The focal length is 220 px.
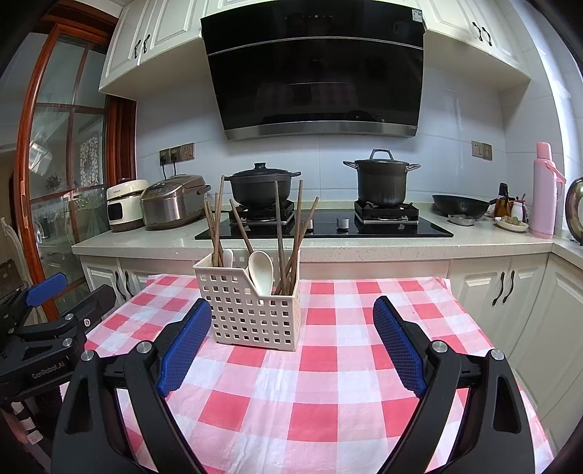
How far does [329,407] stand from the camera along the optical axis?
8.79 inches

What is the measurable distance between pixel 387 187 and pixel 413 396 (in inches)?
25.68

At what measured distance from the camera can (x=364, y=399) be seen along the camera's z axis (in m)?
0.228

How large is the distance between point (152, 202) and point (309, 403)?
0.900 m

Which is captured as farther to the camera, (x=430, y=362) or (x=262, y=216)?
(x=262, y=216)

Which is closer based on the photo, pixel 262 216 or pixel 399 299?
pixel 399 299

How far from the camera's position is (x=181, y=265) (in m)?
0.625

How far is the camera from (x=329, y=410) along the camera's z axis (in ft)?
0.717

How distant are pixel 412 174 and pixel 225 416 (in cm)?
119.9

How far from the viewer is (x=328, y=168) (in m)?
1.057

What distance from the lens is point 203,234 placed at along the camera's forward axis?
26.57 inches

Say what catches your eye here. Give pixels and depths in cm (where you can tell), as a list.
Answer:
- pink flask (545, 191)
- frying pan (461, 205): 77.2 cm

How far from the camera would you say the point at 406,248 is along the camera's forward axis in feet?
1.681

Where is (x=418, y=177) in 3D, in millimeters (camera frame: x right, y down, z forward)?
(651, -332, 1005)

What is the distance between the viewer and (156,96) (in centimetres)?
101.6

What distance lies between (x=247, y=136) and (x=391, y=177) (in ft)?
2.210

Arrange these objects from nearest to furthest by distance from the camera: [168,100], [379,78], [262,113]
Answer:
[379,78]
[262,113]
[168,100]

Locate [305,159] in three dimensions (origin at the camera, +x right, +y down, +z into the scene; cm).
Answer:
(6.4, -40.4, 105.6)
